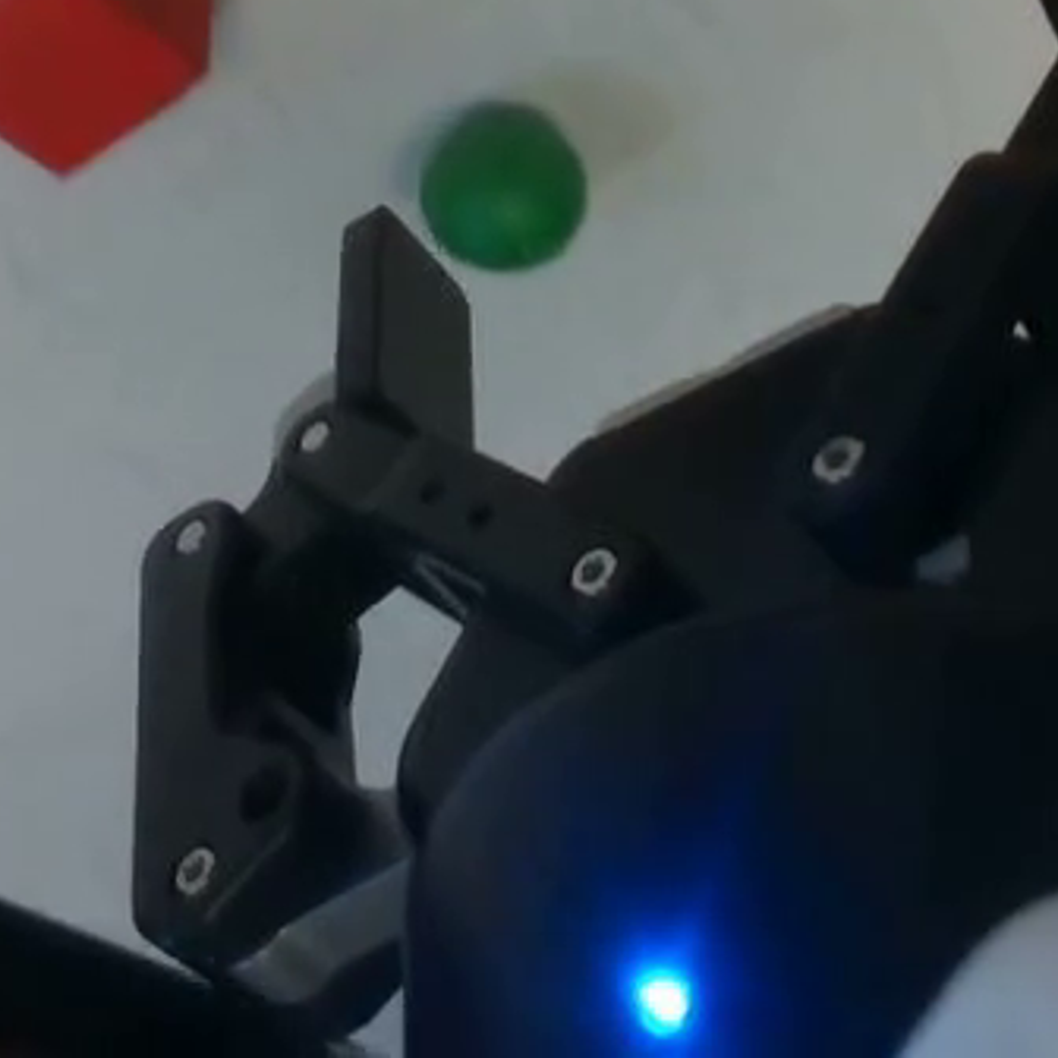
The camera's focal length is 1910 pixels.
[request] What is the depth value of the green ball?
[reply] About 491 millimeters
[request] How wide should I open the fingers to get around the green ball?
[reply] About 43 millimeters
